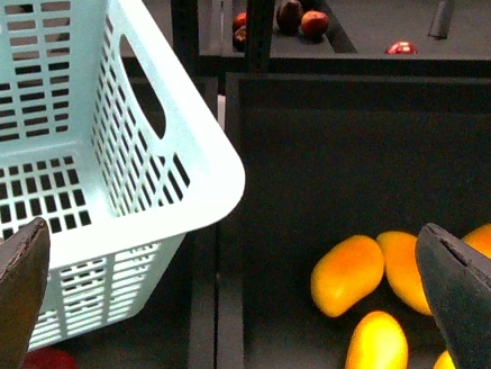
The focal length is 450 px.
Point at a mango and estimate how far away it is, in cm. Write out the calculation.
Position in the image: (375, 357)
Endpoints: (347, 353), (407, 363)
Apparent size = √((407 - 347)² + (363 - 353)²) = 61 px
Real size ≈ 5.7 cm
Distance = focal length · real size / apparent size = 450 · 5.7 / 61 = 42.0 cm
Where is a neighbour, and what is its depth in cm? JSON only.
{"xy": [347, 271], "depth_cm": 52.9}
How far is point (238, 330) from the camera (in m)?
0.460
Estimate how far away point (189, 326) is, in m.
0.492
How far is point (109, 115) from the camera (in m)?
0.414
